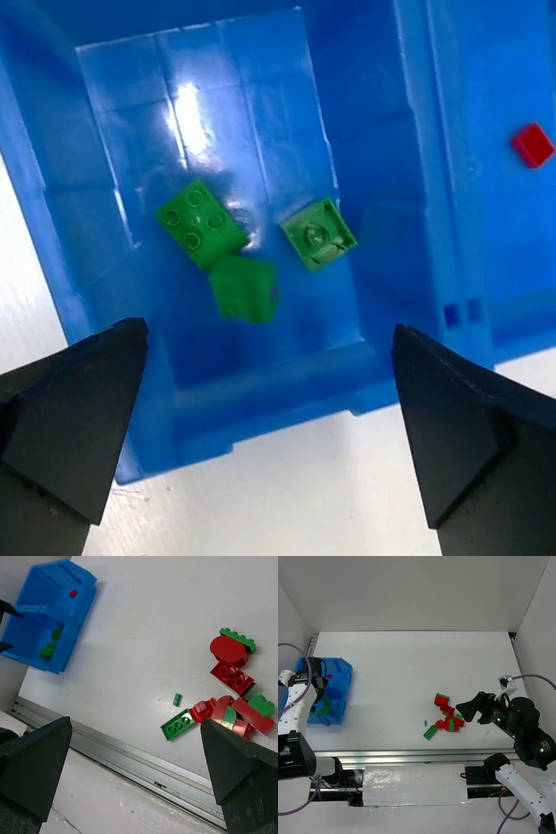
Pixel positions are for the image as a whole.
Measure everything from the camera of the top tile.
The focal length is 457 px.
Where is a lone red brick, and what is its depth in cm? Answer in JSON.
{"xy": [533, 145], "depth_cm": 28.6}
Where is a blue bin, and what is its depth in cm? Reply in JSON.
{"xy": [459, 232], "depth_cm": 17.7}
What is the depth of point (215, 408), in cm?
26.1
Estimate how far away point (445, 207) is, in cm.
17.5
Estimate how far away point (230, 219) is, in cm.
25.1
